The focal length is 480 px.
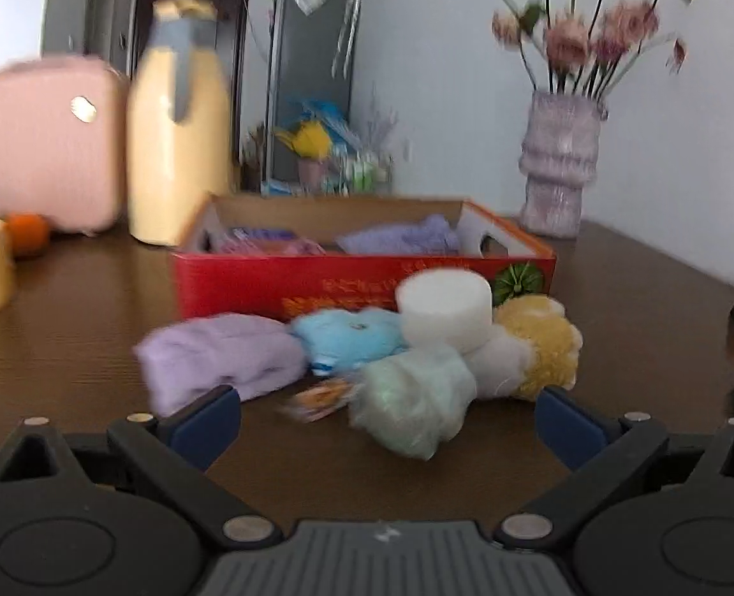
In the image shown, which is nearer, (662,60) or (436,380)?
(436,380)

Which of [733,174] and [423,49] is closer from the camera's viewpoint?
[733,174]

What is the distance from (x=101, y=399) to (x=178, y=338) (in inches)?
2.95

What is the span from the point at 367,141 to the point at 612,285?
2.321 m

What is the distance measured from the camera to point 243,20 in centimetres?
404.2

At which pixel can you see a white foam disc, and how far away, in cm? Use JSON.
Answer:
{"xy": [443, 306], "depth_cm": 28.6}

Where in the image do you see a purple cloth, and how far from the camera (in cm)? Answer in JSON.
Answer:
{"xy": [398, 236], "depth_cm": 54.0}

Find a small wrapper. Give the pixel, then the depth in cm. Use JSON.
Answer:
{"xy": [319, 397], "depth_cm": 29.3}

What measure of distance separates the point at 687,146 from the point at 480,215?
456 mm

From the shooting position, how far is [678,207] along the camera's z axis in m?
0.703

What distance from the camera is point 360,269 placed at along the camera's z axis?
0.373 metres

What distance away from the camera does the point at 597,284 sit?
0.550 m

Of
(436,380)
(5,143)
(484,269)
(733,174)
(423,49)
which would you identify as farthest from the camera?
(423,49)

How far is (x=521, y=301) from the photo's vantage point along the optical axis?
0.351 metres

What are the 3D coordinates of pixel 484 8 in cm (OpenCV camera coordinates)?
(37.1, -92.6, 129.4)

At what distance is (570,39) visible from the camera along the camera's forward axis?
0.504m

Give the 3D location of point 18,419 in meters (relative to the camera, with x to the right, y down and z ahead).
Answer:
(-0.231, 0.083, 0.246)

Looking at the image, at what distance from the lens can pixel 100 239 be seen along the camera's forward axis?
0.578m

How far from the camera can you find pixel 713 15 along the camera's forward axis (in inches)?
20.88

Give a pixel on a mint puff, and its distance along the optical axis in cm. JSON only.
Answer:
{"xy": [416, 397], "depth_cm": 23.7}

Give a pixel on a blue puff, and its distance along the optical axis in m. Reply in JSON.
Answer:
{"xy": [345, 333], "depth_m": 0.322}

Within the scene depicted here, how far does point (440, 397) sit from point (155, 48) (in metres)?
0.543

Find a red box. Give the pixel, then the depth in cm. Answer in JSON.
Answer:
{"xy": [361, 285], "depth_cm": 37.9}
